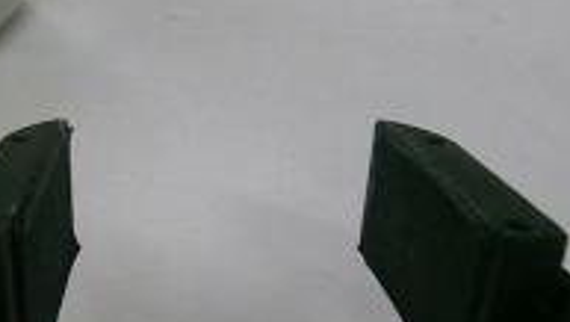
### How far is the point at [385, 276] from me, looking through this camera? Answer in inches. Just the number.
4.1

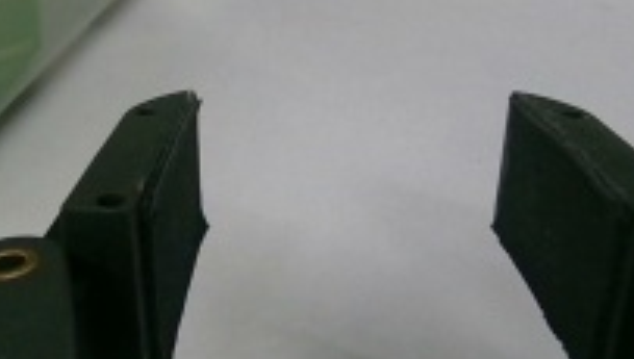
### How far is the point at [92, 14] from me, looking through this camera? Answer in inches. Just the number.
7.5

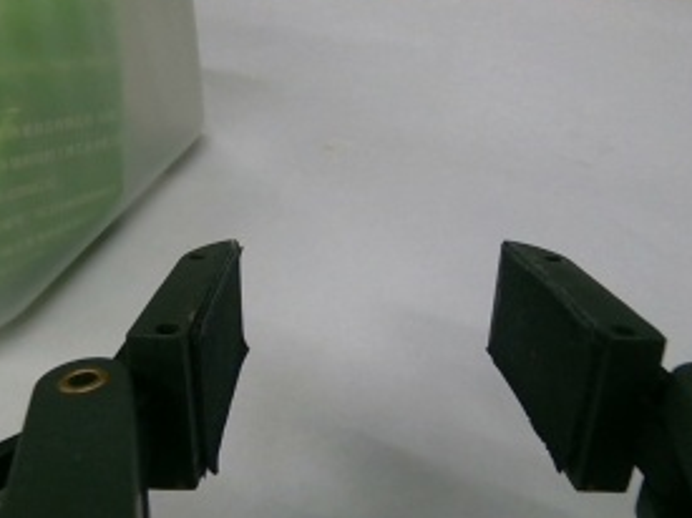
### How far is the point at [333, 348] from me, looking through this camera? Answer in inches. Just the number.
5.7

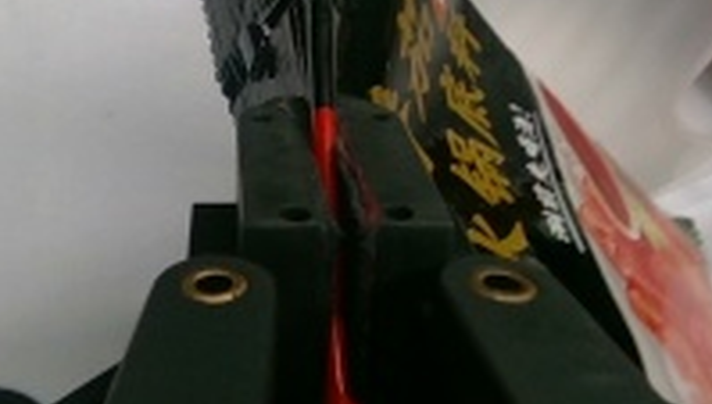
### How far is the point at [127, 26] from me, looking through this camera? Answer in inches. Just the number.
10.0

